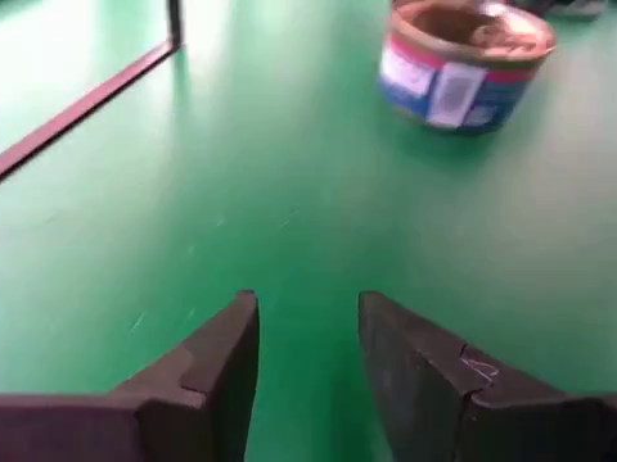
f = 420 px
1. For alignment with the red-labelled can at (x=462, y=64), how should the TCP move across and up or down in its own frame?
82 mm right, 65 mm up.
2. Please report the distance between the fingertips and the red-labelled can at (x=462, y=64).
161 mm.
